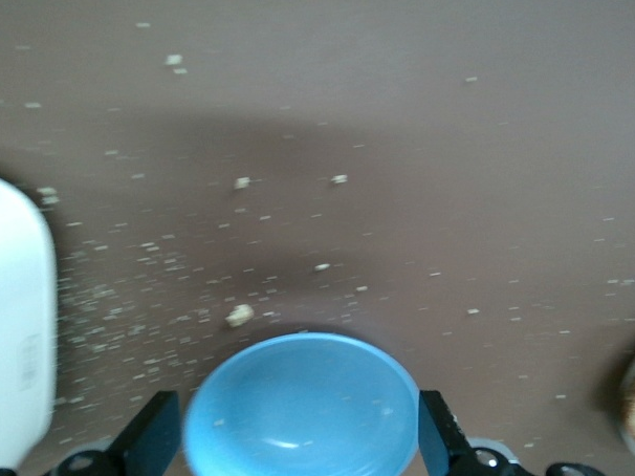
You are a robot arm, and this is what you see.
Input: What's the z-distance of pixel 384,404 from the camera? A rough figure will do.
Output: About 35 centimeters from the camera.
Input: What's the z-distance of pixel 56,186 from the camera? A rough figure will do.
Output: About 28 centimeters from the camera.
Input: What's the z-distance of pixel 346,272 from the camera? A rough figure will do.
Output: About 32 centimeters from the camera.
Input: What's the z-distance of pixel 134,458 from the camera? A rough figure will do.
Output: About 12 centimeters from the camera.
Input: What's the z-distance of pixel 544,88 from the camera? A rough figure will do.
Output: About 29 centimeters from the camera.
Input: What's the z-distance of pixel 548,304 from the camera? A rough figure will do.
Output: About 35 centimeters from the camera.
